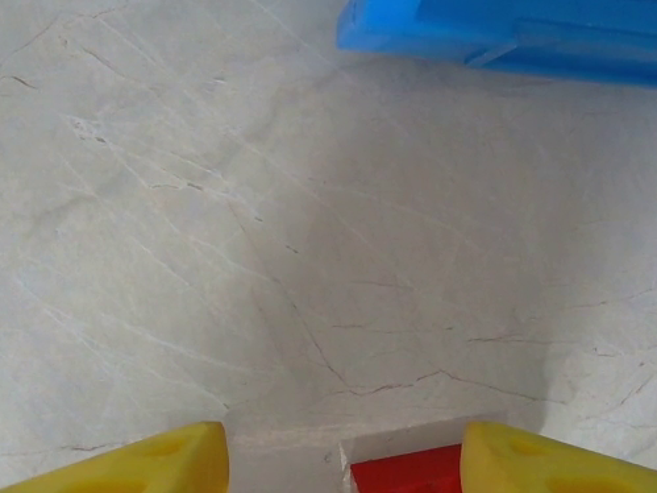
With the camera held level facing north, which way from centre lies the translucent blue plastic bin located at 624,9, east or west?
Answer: east
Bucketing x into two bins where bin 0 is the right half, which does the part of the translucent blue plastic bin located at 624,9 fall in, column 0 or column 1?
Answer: column 0
